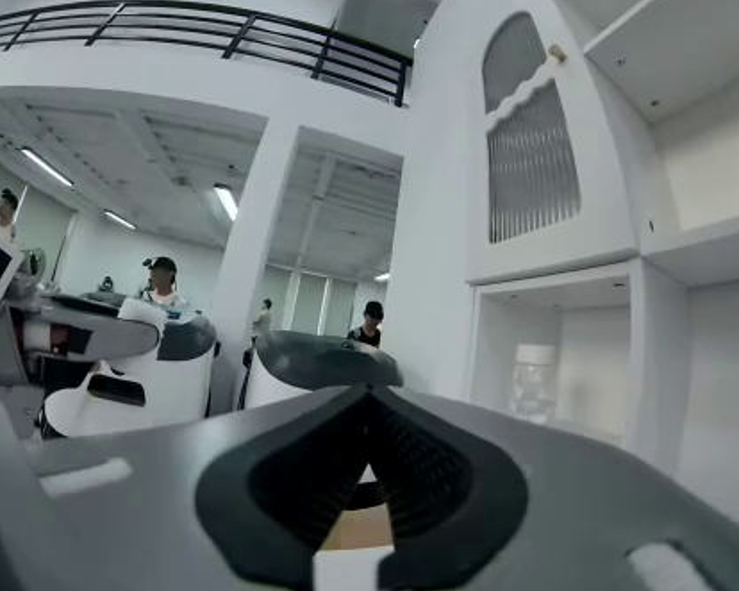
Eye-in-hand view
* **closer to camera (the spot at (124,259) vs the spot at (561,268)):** the spot at (561,268)
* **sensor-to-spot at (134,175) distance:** 280 cm
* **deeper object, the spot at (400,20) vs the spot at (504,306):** the spot at (400,20)
